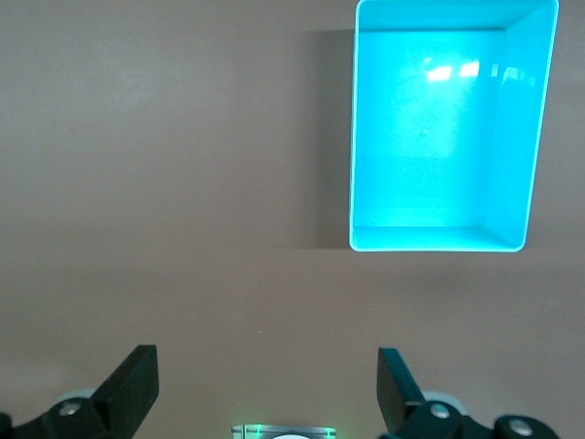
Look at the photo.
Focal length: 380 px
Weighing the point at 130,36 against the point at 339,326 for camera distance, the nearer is the point at 130,36.
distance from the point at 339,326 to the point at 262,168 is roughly 30.4 cm
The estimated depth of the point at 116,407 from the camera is 11.6 cm.
